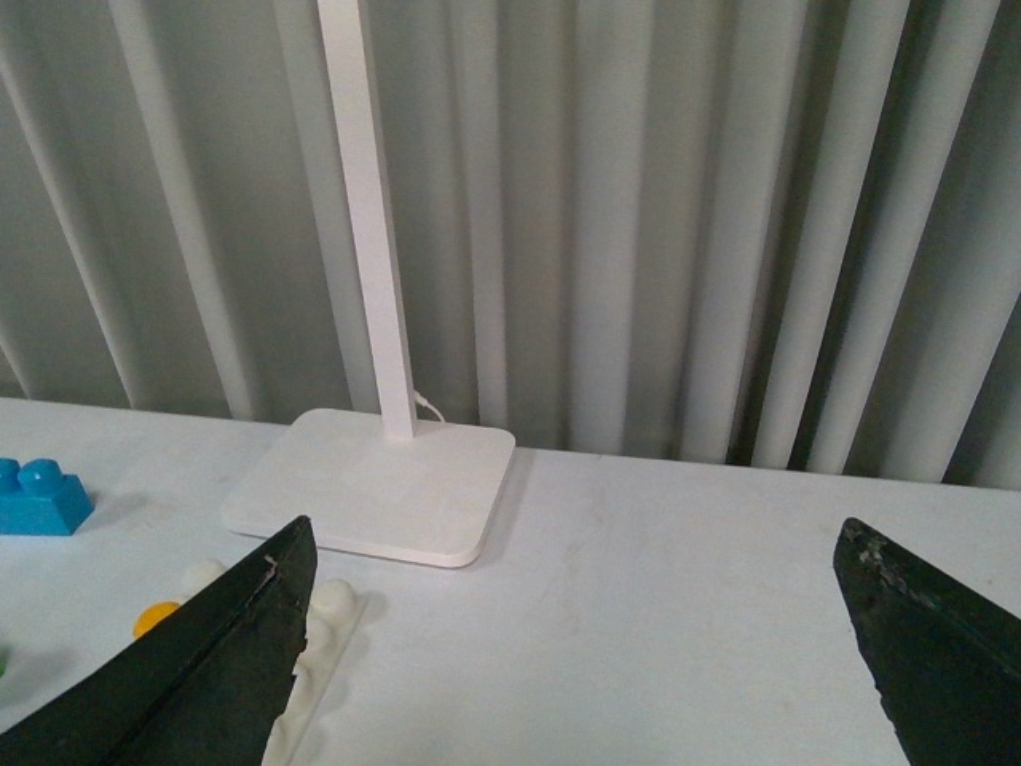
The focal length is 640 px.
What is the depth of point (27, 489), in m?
0.46
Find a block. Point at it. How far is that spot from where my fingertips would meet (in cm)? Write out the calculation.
Where the fingertips would meet: at (561, 533), depth ≈ 10.0 cm
Block: at (43, 501), depth ≈ 46.3 cm
Ahead = object depth − fingertip depth = 46.3 − 10.0 = 36.3 cm
Right of the fingertips ≈ -35.2 cm
Down from the fingertips ≈ 5.9 cm
Total distance = √(ahead² + right² + down²) = √(36.3² + (-35.2)² + 5.9²) = 50.9 cm
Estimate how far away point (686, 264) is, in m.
0.54
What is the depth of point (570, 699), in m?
0.36
